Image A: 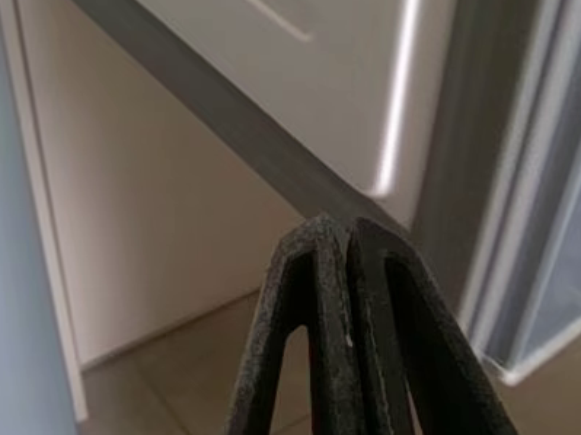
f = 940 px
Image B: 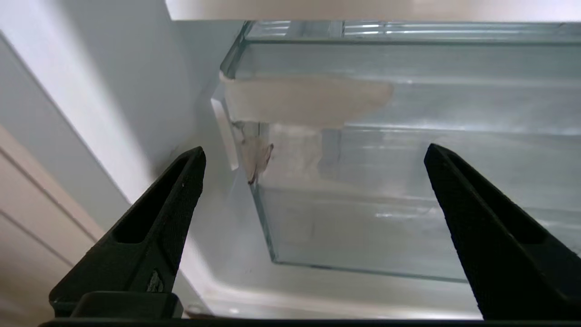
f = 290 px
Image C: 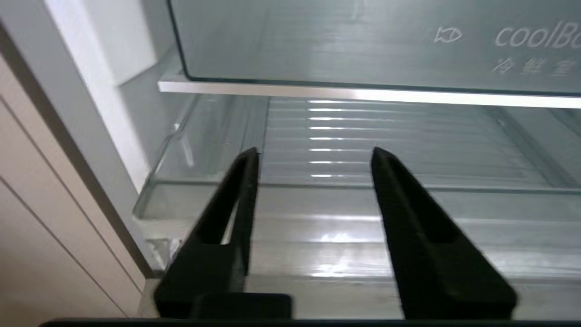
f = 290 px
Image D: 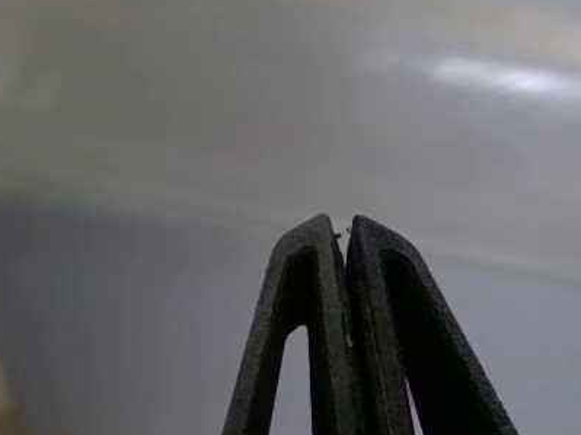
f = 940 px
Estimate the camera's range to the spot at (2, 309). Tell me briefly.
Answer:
Estimated at 59.8 cm.
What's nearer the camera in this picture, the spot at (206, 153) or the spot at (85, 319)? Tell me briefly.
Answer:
The spot at (206, 153) is the nearer one.
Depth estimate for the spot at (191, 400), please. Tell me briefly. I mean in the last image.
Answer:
Somewhere near 68.2 cm.
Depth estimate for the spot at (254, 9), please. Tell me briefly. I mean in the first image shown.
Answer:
Estimated at 28.0 cm.
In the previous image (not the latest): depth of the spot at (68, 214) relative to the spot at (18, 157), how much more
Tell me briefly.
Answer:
Around 5.3 cm deeper.
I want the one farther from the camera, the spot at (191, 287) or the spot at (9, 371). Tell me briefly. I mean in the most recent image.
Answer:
The spot at (9, 371) is further.
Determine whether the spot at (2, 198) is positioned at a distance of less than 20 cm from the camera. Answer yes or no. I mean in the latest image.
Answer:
No.
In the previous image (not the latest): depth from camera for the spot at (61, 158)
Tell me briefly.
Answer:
It's about 25.9 cm away.
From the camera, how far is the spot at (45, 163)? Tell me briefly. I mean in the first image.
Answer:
Roughly 89.6 cm.
